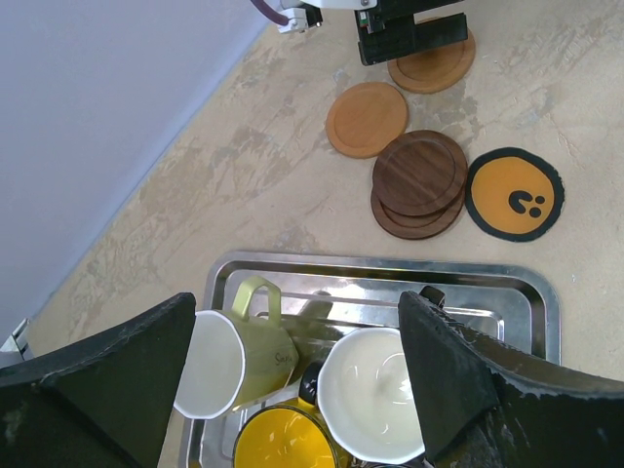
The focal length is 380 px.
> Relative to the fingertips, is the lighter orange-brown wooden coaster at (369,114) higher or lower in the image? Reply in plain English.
In the image, the lighter orange-brown wooden coaster at (369,114) appears higher than the fingertips.
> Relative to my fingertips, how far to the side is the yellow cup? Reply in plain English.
1.6 centimetres to the left, approximately.
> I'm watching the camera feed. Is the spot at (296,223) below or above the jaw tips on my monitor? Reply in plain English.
The spot at (296,223) appears above the jaw tips in the picture.
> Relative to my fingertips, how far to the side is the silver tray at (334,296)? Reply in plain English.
2.7 centimetres to the right, approximately.
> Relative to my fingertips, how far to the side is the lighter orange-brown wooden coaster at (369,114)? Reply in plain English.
6.7 centimetres to the right, approximately.
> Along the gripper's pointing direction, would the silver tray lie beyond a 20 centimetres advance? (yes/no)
no
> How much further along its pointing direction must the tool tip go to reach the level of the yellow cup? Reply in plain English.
Estimated 0.6 centimetres.
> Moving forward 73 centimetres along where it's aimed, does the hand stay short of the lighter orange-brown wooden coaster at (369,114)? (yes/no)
no
